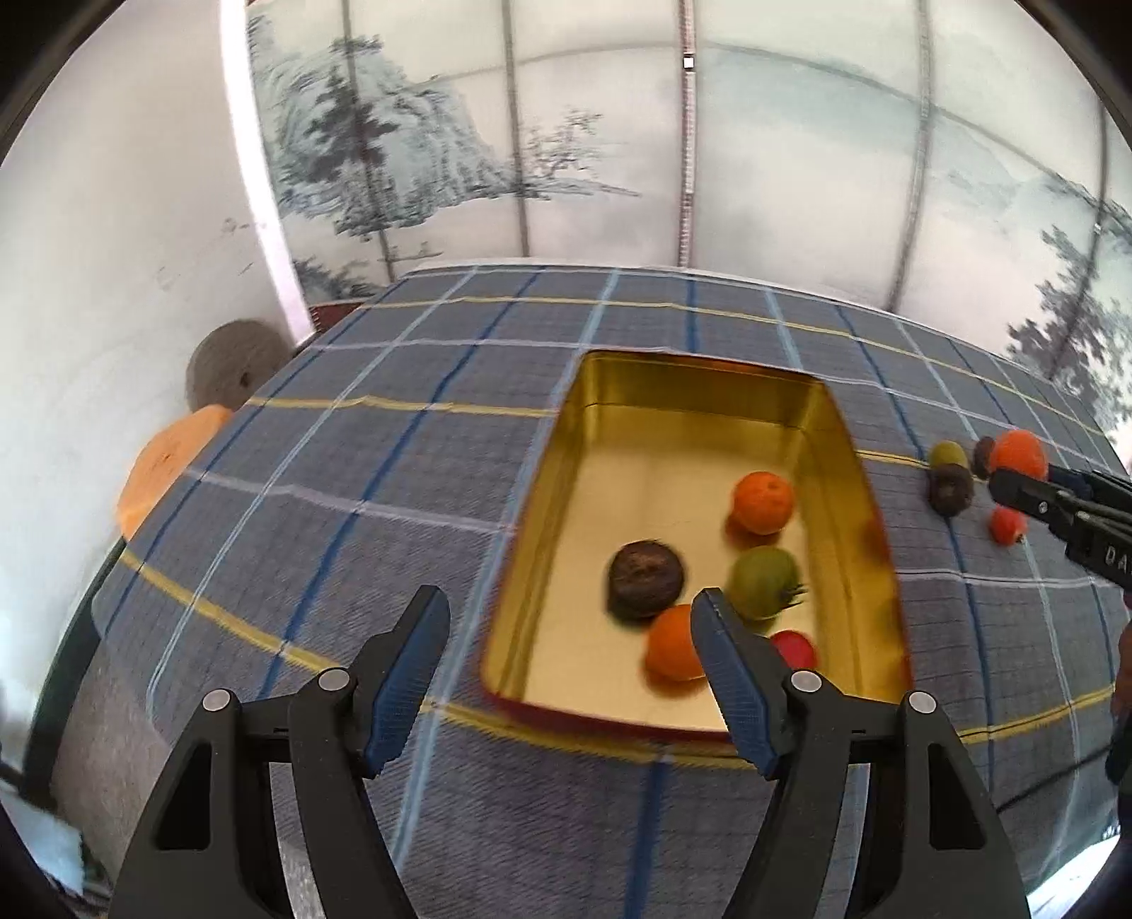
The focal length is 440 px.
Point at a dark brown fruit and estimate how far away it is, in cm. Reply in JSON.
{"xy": [646, 580], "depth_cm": 19.4}
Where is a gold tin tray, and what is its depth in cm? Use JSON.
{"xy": [708, 375], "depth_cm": 28.6}
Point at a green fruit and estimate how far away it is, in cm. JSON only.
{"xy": [765, 582], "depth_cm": 18.2}
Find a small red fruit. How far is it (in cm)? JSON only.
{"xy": [796, 647], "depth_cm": 15.9}
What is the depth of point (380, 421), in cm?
33.0
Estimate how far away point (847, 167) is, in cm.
55.3
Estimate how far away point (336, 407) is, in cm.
35.1
